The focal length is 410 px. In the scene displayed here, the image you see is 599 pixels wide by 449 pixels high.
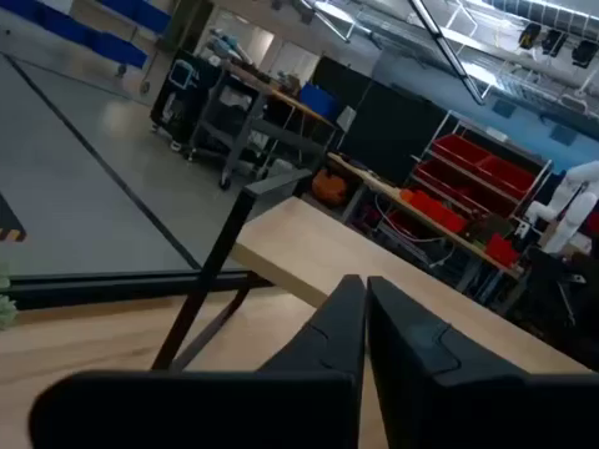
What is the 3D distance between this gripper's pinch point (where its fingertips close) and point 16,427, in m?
0.25

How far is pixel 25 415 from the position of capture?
0.844 ft

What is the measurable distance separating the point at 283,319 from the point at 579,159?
157.28 inches

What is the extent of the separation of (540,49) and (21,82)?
14.376 feet

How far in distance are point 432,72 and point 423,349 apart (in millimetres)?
4550

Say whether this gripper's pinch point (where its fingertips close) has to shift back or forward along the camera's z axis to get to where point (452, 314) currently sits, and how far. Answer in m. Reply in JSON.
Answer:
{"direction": "forward", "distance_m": 0.242}

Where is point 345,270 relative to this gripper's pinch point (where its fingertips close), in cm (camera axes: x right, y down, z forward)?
(1.7, 1.6, 20.9)

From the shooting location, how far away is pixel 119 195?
2.62 meters

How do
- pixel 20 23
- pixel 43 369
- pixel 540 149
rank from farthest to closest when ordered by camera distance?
pixel 20 23 → pixel 540 149 → pixel 43 369

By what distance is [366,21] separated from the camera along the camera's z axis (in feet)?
14.10

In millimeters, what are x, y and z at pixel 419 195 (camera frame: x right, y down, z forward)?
(880, -213, 2882)

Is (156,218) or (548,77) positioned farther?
(548,77)

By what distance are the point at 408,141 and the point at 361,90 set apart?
613 mm

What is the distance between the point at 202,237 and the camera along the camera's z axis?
2.67 m

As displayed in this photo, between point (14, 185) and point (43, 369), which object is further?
point (14, 185)

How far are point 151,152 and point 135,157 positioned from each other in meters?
0.35

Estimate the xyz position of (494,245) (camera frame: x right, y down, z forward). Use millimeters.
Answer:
(1271, 134, 2520)

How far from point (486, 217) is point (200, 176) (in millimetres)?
2455

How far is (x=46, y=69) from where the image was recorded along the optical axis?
4250 millimetres

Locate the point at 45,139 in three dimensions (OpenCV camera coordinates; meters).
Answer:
(-1.673, -0.565, 2.813)

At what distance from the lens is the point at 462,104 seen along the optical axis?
3.96 meters

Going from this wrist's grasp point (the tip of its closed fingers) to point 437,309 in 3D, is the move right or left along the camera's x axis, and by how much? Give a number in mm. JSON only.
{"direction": "right", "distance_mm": 100}

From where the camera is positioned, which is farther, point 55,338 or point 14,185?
point 14,185

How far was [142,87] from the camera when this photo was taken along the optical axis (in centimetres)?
456.3

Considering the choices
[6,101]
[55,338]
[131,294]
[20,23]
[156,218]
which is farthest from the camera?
[20,23]

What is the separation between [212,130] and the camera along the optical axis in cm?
363.1

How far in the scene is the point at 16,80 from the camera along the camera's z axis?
3554 millimetres
